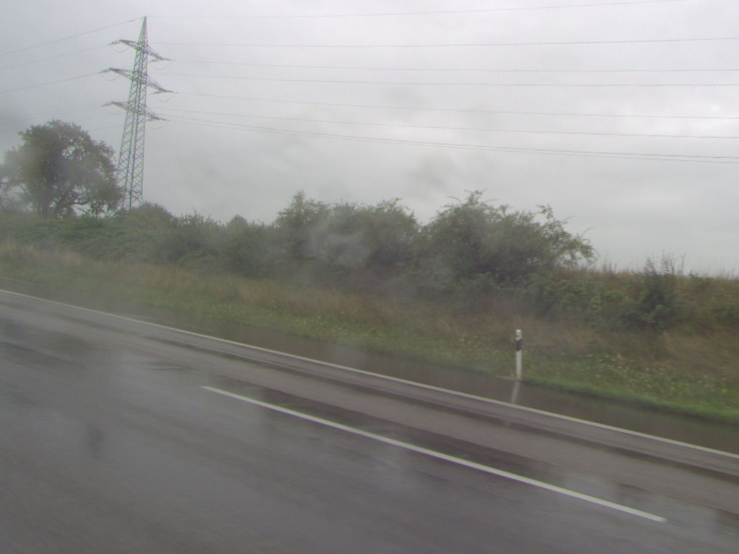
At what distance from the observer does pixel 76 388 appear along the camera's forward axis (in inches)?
307

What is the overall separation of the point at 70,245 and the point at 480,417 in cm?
3274

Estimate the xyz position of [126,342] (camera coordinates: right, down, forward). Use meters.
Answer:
(-4.34, 1.16, 12.32)

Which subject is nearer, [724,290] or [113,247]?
[724,290]

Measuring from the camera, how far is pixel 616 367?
15.0 m

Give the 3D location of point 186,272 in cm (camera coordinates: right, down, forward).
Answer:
(-805, -17, 3024)

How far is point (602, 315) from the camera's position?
17688 mm

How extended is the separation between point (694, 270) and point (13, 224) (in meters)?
38.8

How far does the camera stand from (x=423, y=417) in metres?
8.10

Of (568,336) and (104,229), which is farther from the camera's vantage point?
(104,229)

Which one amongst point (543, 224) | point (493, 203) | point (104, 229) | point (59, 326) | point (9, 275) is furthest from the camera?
point (104, 229)

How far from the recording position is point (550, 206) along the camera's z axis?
21585 mm

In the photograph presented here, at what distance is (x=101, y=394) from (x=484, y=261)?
15.9 meters

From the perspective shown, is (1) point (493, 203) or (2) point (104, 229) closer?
(1) point (493, 203)

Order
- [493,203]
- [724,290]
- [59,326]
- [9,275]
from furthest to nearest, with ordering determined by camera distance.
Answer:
[9,275] → [493,203] → [724,290] → [59,326]

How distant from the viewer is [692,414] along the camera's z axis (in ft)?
37.4

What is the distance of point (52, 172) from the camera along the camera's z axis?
72908mm

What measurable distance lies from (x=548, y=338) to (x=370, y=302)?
7.68 meters

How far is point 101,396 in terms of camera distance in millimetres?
7251

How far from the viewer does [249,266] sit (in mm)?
28099

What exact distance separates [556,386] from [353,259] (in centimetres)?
1468

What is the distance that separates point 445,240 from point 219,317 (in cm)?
876

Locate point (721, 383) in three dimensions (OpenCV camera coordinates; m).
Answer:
(8.32, 2.41, 13.88)
